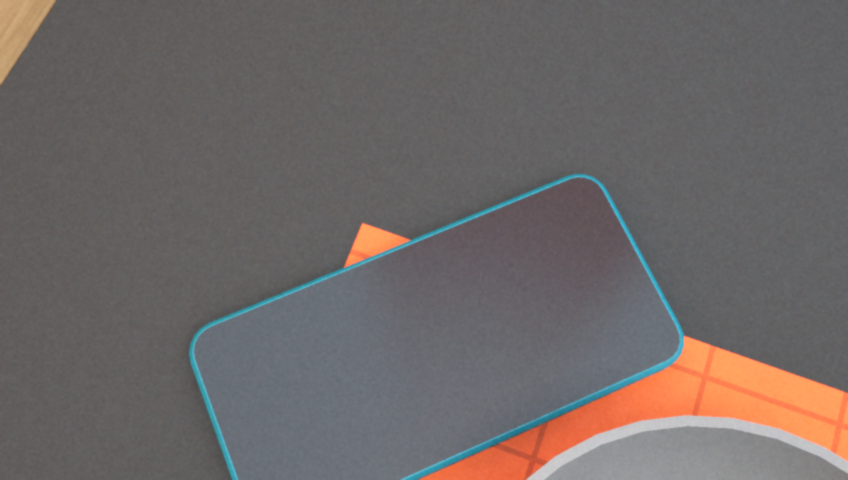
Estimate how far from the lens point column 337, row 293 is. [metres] ~0.322 m
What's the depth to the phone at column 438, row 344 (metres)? ~0.317 m
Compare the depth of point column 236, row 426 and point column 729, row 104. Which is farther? point column 729, row 104
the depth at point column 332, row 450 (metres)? ~0.305 m
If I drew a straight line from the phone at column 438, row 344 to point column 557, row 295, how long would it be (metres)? ~0.045 m
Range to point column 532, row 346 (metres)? ~0.316 m
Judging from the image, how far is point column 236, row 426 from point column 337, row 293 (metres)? ~0.056 m
